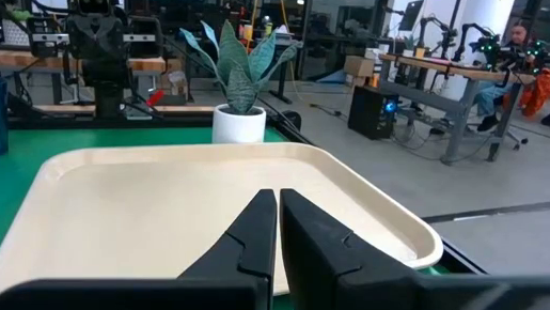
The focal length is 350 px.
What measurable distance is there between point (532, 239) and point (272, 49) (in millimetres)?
2279

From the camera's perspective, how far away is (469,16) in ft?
12.522

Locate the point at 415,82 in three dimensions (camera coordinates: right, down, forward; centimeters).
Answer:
(149.1, -76.9, 379.9)

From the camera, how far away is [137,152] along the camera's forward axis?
55.5cm

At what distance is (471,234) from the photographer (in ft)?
7.054

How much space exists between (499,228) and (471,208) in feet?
0.764

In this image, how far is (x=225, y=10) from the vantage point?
4240 mm

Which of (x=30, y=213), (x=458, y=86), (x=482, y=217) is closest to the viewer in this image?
(x=30, y=213)

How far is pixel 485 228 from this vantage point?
2240 millimetres

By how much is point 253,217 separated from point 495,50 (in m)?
3.739

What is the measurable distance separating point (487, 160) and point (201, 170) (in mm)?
3621

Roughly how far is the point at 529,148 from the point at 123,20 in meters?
4.697

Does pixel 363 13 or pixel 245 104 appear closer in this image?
pixel 245 104

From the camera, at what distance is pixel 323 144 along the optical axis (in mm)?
3367

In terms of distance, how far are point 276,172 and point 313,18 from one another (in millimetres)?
5037

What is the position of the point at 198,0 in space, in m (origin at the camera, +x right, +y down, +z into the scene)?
(-0.975, -1.945, 4.294)

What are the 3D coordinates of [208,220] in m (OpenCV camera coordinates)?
(-0.082, 0.081, 0.425)

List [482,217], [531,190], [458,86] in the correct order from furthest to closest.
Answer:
[458,86] → [531,190] → [482,217]

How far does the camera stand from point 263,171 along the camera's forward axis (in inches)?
22.91

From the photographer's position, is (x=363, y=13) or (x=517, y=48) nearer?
(x=517, y=48)

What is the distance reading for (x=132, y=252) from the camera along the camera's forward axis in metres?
0.351

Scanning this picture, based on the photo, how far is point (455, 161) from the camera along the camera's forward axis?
3.333m
